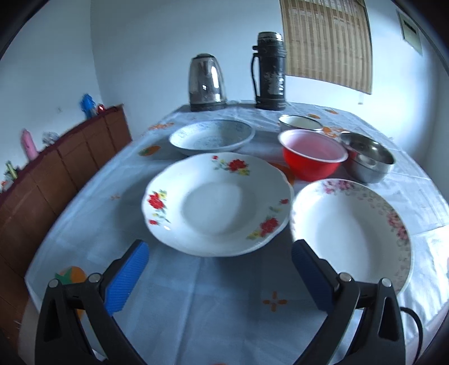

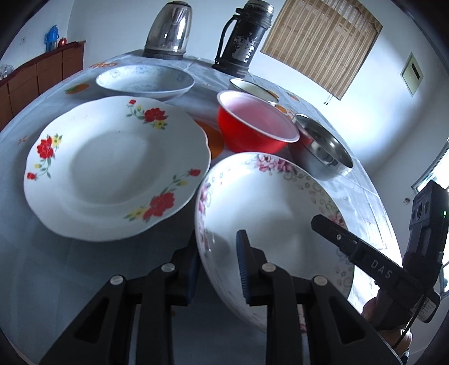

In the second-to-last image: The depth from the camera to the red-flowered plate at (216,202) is 22.0 cm.
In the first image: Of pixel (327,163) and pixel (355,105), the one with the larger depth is pixel (355,105).
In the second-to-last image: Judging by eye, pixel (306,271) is 7.9 cm from the camera.
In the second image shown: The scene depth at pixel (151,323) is 4.4 cm.
